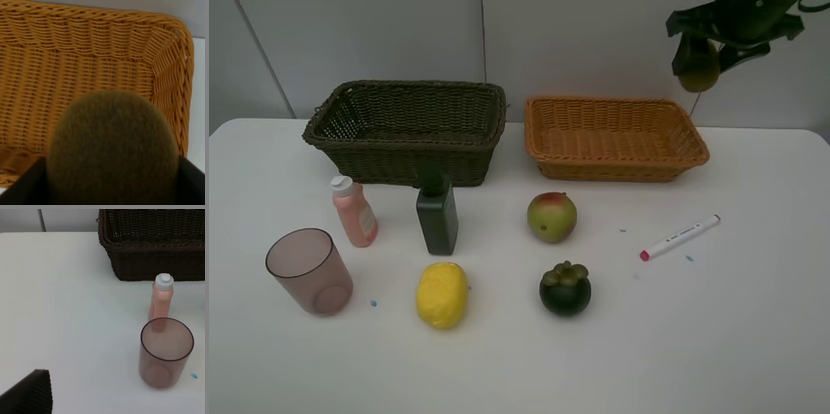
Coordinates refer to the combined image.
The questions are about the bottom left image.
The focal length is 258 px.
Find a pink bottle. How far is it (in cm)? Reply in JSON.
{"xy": [161, 300], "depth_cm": 40.2}
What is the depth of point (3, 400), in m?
0.088
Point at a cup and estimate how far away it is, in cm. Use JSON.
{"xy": [166, 352], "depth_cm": 37.8}
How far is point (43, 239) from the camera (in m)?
0.660
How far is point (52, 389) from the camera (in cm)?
40.1
